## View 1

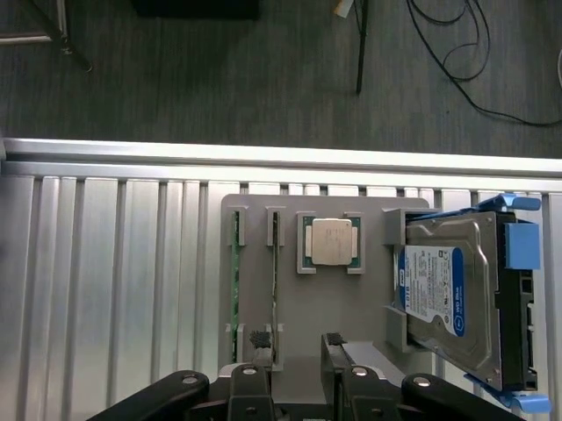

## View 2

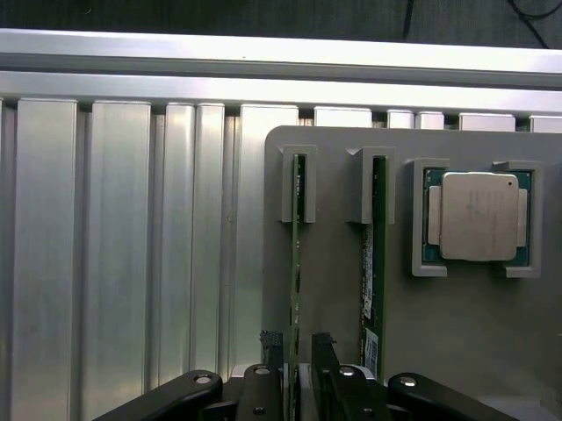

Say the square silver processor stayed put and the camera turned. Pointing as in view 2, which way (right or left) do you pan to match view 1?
Right.
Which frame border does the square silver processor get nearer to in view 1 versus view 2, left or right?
Left.
